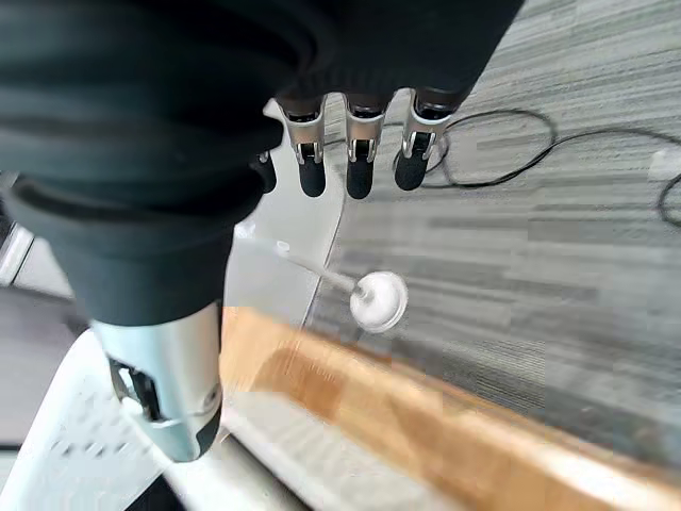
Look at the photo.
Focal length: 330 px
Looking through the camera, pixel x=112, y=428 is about 192 millimeters away.
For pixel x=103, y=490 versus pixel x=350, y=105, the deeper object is pixel x=103, y=490.
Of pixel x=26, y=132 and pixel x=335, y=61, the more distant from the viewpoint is pixel x=335, y=61.
